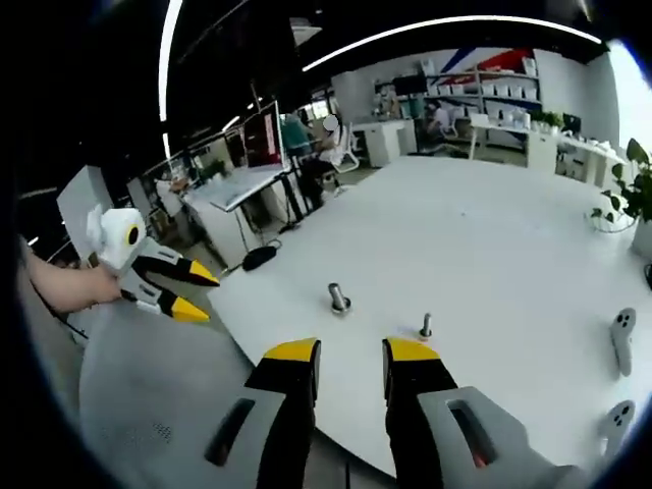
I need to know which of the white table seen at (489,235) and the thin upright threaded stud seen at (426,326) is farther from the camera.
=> white table
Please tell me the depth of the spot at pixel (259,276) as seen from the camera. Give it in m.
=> 0.521
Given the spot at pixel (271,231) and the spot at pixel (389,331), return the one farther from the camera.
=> spot at pixel (271,231)
